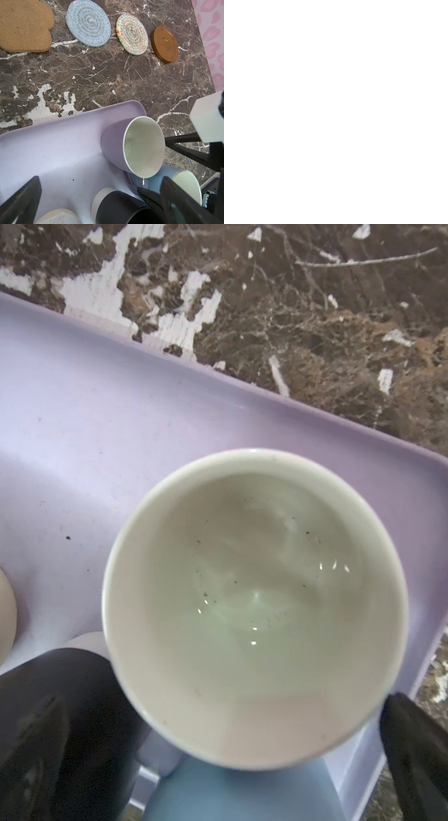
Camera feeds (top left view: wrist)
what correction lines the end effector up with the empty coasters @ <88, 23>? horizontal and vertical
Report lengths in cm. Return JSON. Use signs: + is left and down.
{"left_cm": 2.2, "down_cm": -12.7}
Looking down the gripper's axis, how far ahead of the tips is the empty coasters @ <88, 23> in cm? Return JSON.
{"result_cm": 27.2}
